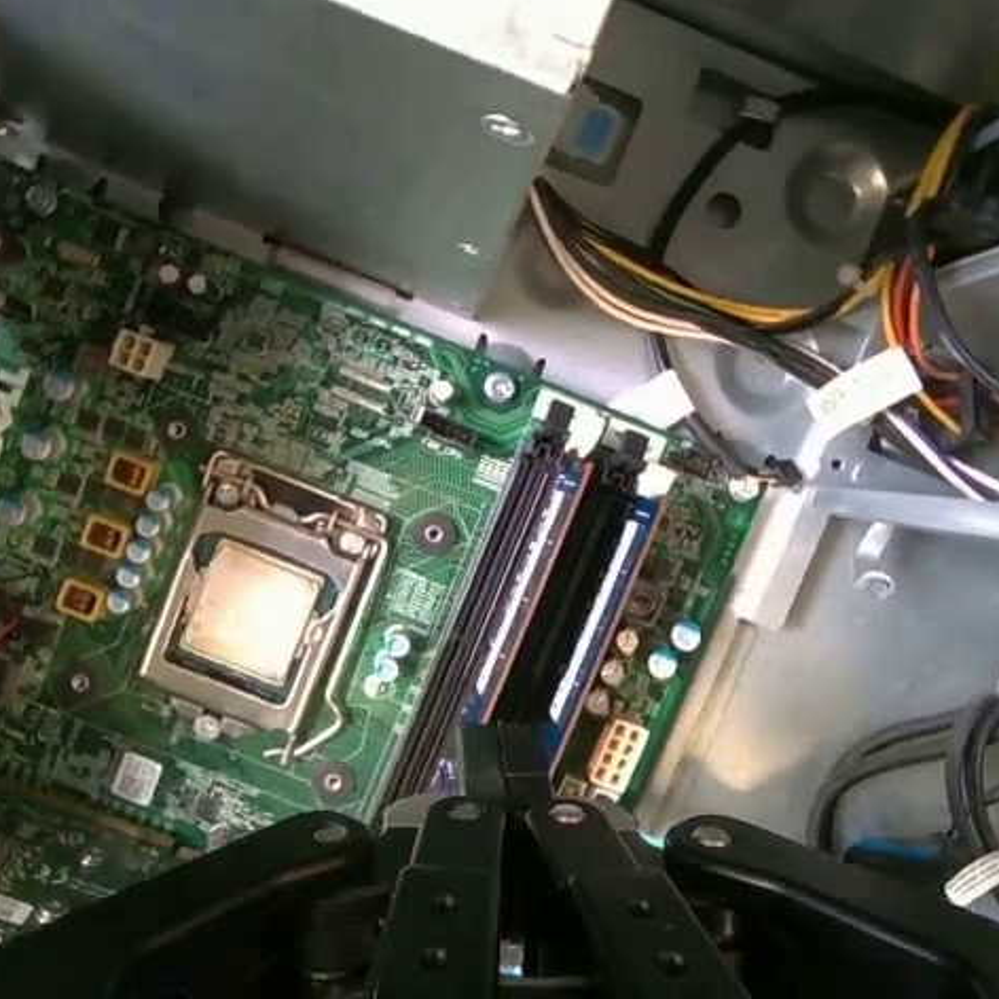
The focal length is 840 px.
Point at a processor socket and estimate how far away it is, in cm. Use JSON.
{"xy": [263, 616], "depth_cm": 22.5}
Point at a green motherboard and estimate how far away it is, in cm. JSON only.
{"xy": [178, 528], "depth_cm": 22.5}
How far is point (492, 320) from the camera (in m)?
0.23
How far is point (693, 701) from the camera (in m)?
0.24
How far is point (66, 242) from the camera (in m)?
0.22
